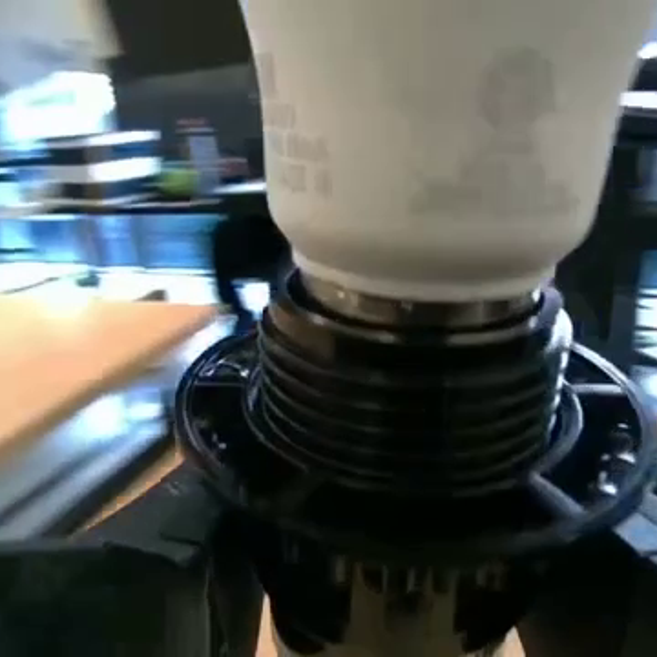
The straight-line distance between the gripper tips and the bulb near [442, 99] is 2.7 in.
